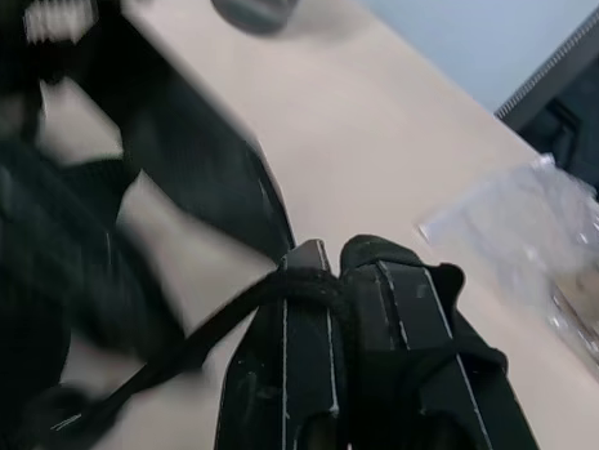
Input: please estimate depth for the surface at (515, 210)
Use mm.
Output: 459 mm
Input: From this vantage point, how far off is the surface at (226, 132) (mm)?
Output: 134 mm
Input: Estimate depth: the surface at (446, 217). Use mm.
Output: 426 mm
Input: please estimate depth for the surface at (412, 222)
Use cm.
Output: 40.6 cm
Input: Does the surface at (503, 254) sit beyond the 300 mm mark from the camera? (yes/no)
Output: Yes
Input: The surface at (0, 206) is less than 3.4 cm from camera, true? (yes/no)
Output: No
